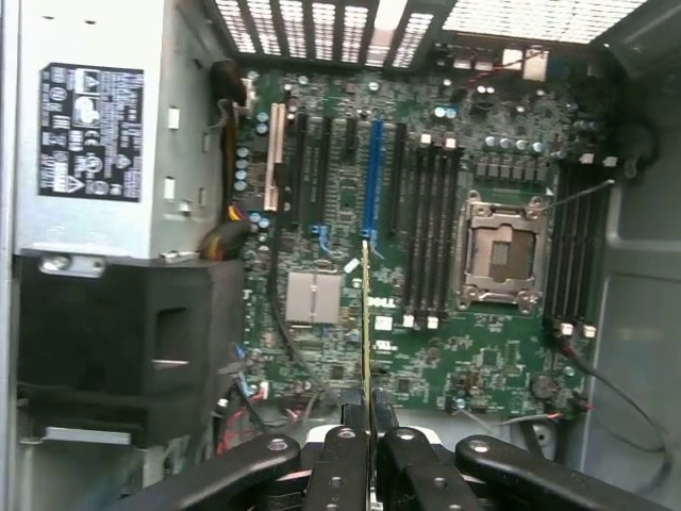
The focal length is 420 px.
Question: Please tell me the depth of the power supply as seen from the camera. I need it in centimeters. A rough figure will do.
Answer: 20 cm

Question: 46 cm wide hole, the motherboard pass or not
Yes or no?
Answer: yes

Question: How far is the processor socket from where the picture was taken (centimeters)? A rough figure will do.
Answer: 36 cm

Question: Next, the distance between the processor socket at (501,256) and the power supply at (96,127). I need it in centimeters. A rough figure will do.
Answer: 31 cm

